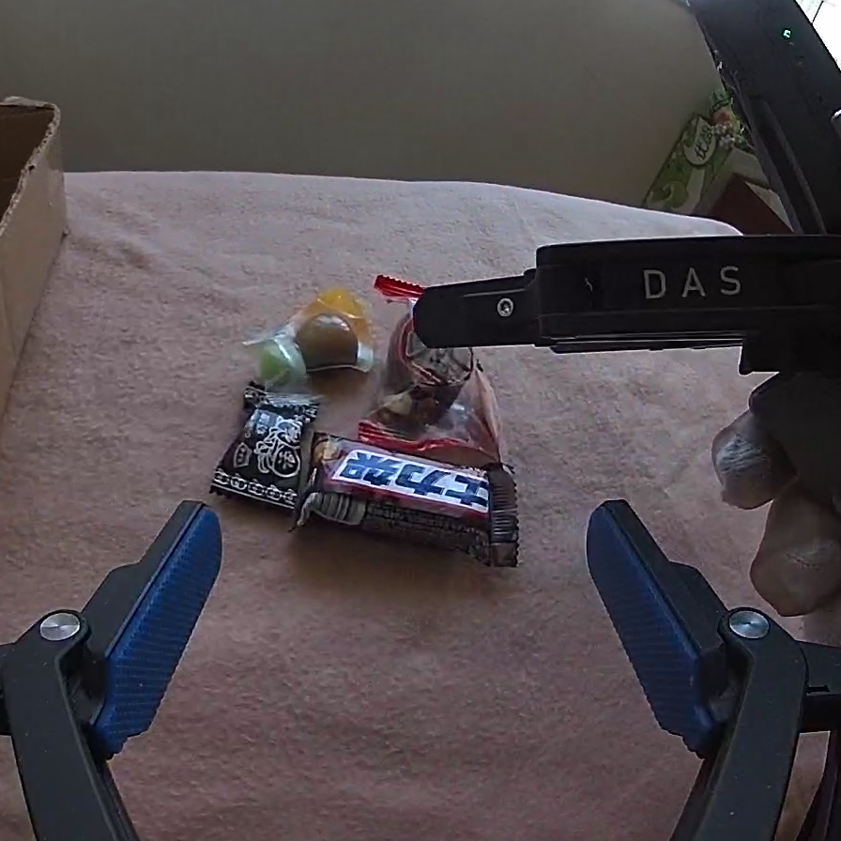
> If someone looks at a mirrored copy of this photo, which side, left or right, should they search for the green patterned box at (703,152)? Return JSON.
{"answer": "left"}
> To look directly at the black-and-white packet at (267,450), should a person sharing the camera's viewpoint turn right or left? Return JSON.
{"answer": "left"}
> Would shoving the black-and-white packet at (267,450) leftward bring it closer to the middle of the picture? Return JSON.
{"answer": "no"}
